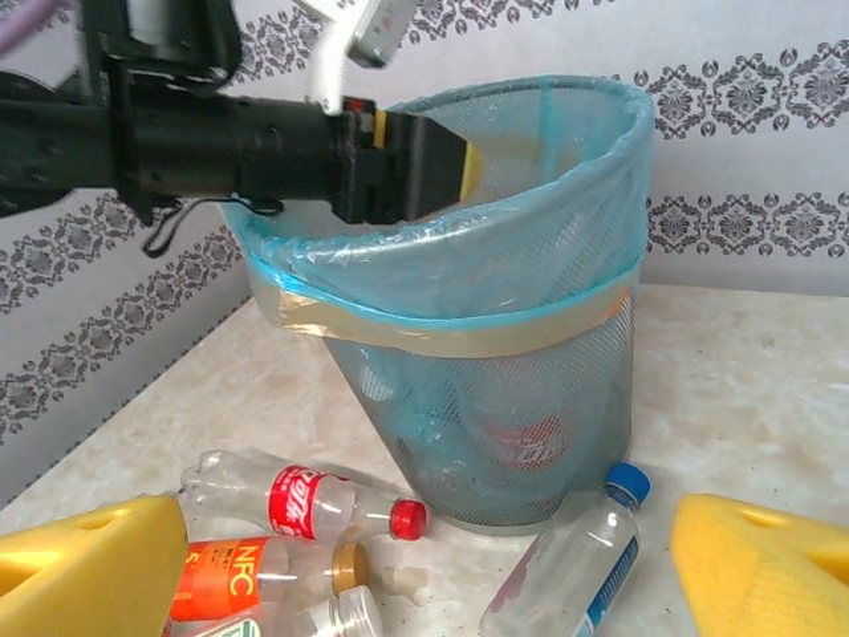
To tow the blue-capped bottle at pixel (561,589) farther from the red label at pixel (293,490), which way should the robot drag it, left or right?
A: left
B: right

B

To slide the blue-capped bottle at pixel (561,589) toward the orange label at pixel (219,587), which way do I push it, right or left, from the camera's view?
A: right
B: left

B

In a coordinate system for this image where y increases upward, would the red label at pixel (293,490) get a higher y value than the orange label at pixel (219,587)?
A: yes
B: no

A

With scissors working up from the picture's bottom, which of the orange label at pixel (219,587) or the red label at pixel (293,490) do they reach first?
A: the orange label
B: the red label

A

